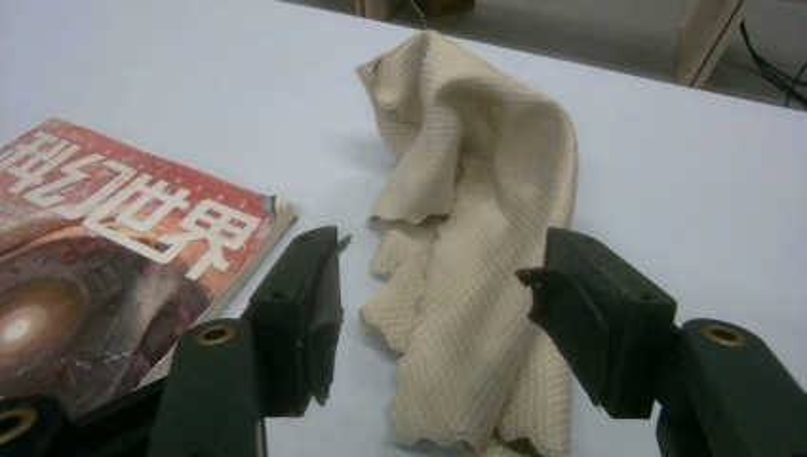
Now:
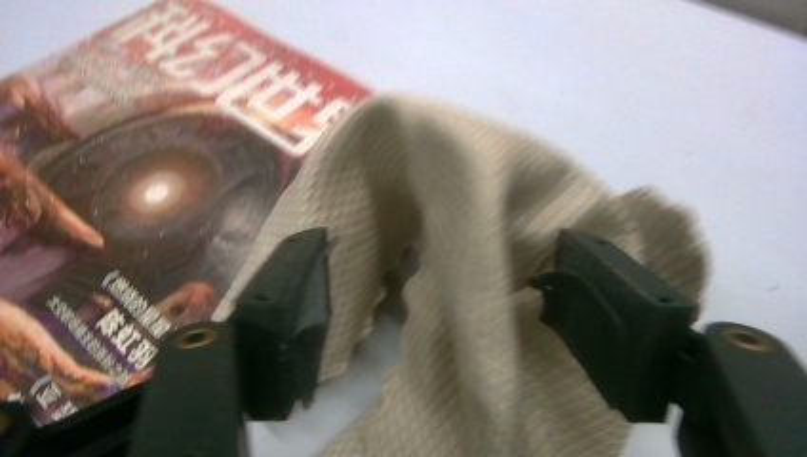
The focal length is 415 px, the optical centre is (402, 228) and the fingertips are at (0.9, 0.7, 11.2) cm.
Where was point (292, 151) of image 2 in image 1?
[160, 259]
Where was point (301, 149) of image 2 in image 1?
[170, 255]
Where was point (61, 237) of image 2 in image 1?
out of view
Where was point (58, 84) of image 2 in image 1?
out of view
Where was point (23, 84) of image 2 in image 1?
out of view
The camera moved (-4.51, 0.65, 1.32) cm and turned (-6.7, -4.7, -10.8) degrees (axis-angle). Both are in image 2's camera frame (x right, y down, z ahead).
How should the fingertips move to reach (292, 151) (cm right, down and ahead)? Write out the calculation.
Same point in image 1: (160, 259)
Lens distortion: small
Corrected for the turn = (160, 259) rotated by (6.7, 4.7, 10.8) degrees = (206, 169)
Disparity in x = 206 − 292 = -86 px
Pixels from centre = 206 − 402 = -196 px
Depth = (focal length × move right − pixels from centre × move ahead) / disparity = (415 × (-4.51) − (-196) × 1.32) / (-86) = (-1871.65 − (-258.72)) / (-86) = -1612.93 / (-86) = 18.8 cm
Right of the camera = (x − centre x) × depth / focal length = (292 − 402) × 18.8 / 415 = -5.0 cm
Down from the camera = (y − centre y) × depth / focal length = (151 − 228) × 18.8 / 415 = -3.5 cm
From the fingertips = (right, down, depth) − fingertips = (-5.0, -3.5, 18.8) − (0.9, 0.7, 11.2) = (-5.9, -4.2, 7.6) cm
Would closing now pinch that exact spot? no
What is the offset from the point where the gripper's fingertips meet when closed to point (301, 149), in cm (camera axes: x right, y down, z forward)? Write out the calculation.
Same point in image 1: (170, 255)
Lens distortion: small
Corrected for the turn = (170, 255) rotated by (6.7, 4.7, 10.8) degrees = (215, 167)
Disparity in x = 215 − 301 = -86 px
Pixels from centre = 215 − 402 = -187 px
Depth = (focal length × move right − pixels from centre × move ahead) / disparity = (415 × (-4.51) − (-187) × 1.32) / (-86) = (-1871.65 − (-246.84)) / (-86) = -1624.81 / (-86) = 18.9 cm
Right of the camera = (x − centre x) × depth / focal length = (301 − 402) × 18.9 / 415 = -4.6 cm
Down from the camera = (y − centre y) × depth / focal length = (149 − 228) × 18.9 / 415 = -3.6 cm
From the fingertips = (right, down, depth) − fingertips = (-4.6, -3.6, 18.9) − (0.9, 0.7, 11.2) = (-5.5, -4.3, 7.7) cm
Would closing now pinch that exact spot? no
